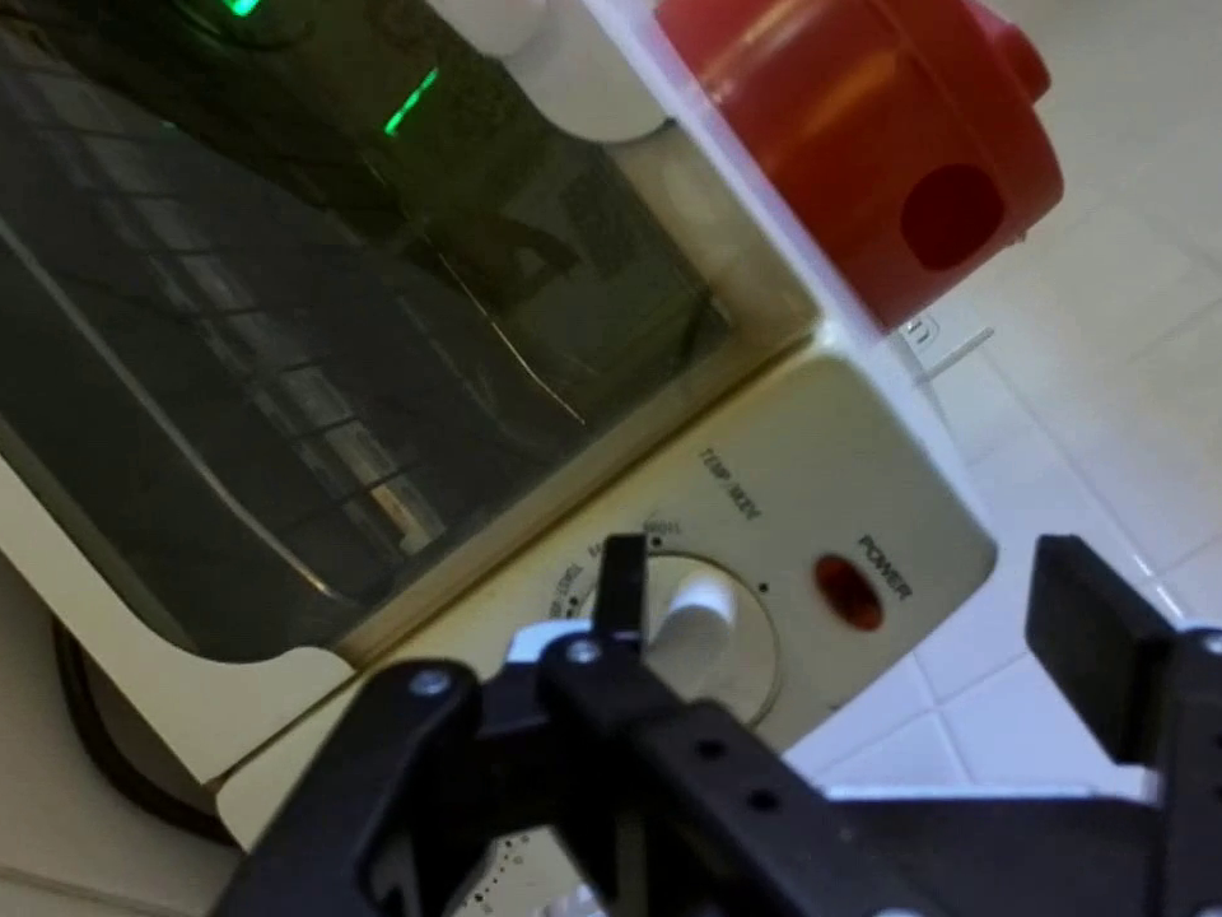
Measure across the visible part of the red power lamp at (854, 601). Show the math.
True size ≈ 1.7 cm
Edges: (821, 556), (876, 630)
Size in the image = sqrt((876 - 821)^2 + (630 - 556)^2) = 92 px
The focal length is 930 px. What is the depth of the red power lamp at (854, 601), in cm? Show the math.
Depth = focal length * true size / size in the image = 930 * 1.7 / 92 = 17.2 cm
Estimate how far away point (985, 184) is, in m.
0.254
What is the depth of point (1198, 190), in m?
0.504
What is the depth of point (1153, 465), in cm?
42.5
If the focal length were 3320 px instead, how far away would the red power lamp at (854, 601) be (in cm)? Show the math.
Depth = focal length * true size / size in the image = 3320 * 1.7 / 92 = 61.3 cm
